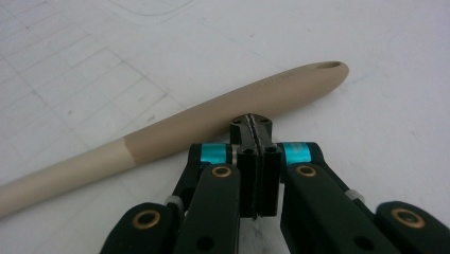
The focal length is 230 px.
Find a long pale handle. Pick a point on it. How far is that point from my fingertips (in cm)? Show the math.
Where the fingertips would meet: at (243, 140), depth ≈ 11.2 cm
Long pale handle: at (290, 89), depth ≈ 9.3 cm
Ahead = object depth - fingertip depth = 9.3 - 11.2 = -1.9 cm
Right of the fingertips ≈ 1.8 cm
Down from the fingertips ≈ -2.2 cm
Distance = sqrt(ahead^2 + right^2 + down^2) = sqrt((-1.9)^2 + 1.8^2 + (-2.2)^2) = 3.4 cm
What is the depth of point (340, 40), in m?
0.15
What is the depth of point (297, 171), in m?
0.07
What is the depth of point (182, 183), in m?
0.07
